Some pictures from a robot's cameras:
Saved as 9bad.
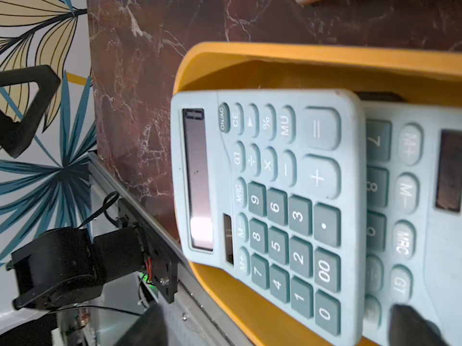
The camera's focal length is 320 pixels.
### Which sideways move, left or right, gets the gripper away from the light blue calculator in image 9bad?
left

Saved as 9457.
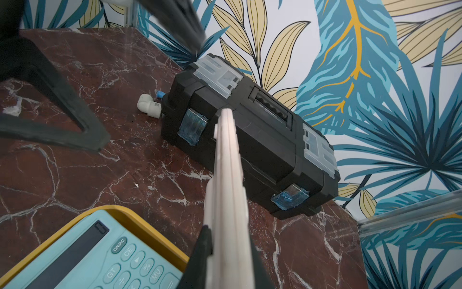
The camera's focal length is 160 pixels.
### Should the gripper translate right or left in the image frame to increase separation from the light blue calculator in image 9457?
right

